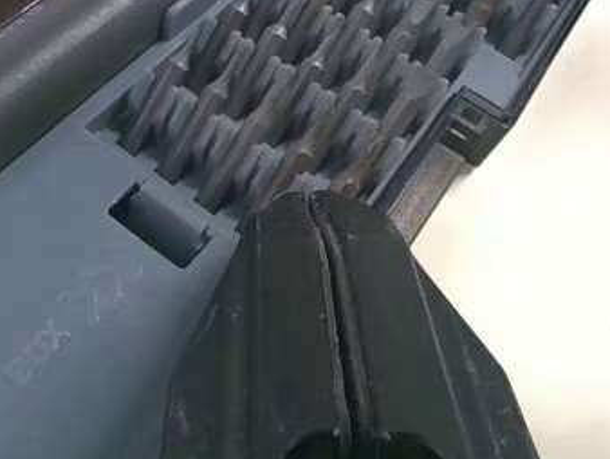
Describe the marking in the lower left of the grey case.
There is faint, worn lettering there that seems to include the word "BOX".
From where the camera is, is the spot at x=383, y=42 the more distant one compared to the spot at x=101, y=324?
yes
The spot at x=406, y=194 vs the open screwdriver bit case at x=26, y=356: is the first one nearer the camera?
no
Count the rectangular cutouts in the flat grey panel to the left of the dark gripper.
There is one rectangular cutout in that panel.
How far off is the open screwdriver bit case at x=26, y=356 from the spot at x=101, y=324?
1.1 cm
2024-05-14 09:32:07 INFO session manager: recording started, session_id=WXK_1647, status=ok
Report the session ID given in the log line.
The session ID is WXK_1647.
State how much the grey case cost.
I can't tell the price of the case from a photo.
